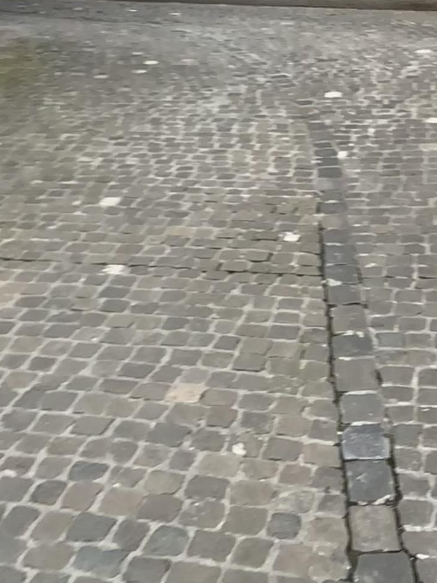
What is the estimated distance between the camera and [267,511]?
2369mm

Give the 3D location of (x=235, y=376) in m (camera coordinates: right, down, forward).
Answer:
(0.05, 0.25, 2.95)

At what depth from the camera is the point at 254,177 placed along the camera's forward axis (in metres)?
4.61

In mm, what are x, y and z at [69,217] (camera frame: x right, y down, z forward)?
(-660, -326, 4295)

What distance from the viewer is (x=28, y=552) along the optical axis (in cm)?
229

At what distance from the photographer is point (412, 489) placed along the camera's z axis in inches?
94.7

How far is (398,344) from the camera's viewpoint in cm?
305

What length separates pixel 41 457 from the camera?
2629mm

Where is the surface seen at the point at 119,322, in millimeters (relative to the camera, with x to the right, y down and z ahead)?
(-338, 102, 3329)

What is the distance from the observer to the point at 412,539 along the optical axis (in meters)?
2.24

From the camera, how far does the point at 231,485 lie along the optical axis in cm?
247

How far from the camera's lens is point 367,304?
3317 millimetres
